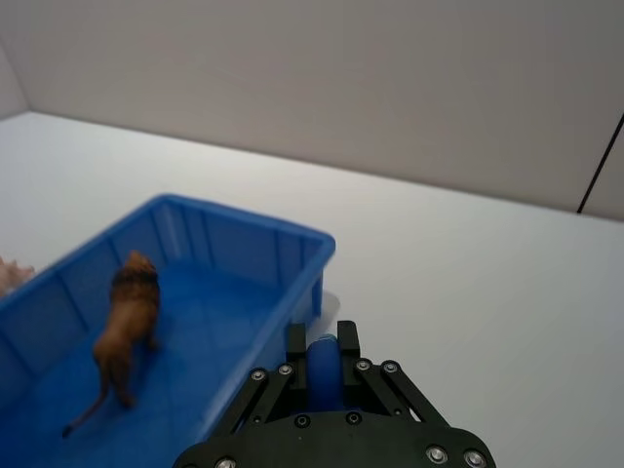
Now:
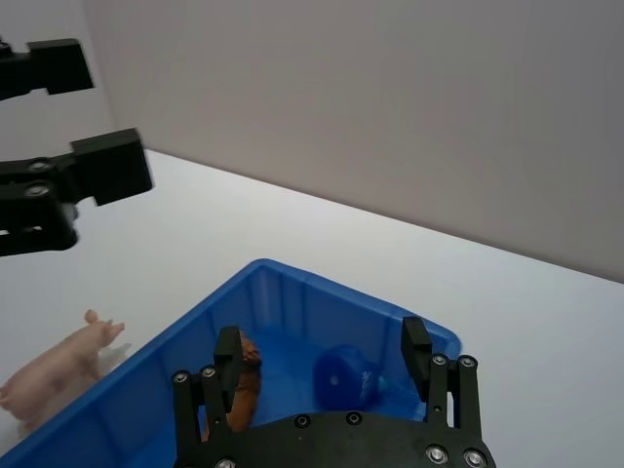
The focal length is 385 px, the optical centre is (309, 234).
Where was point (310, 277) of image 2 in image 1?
[208, 204]
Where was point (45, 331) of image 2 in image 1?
out of view
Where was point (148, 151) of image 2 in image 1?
[50, 116]
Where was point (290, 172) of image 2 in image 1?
[200, 126]
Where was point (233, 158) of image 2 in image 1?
[142, 117]
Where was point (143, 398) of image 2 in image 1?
[50, 320]
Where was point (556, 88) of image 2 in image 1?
[422, 25]
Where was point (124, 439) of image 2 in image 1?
[34, 359]
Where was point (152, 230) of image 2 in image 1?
[60, 190]
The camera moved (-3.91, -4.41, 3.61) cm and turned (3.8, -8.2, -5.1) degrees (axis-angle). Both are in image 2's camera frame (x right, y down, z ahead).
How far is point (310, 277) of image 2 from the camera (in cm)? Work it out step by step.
Match in image 1: (208, 204)
Lens distortion: small
With the camera's turn undone = (208, 204) rotated by (-3.8, 8.2, 5.1) degrees = (267, 224)
Parallax in y = 224 - 277 = -53 px
Pixels from centre = 224 - 234 = -10 px
Depth = (focal length * move down - pixels from centre * move ahead) / parallax = (385 * (-4.41) - (-10) * 3.61) / (-53) = (-1697.85 - (-36.1)) / (-53) = -1661.75 / (-53) = 31.4 cm
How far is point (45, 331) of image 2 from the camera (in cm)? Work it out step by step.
Match in image 1: out of view, so can't triangulate
Depth ~ 37.2 cm
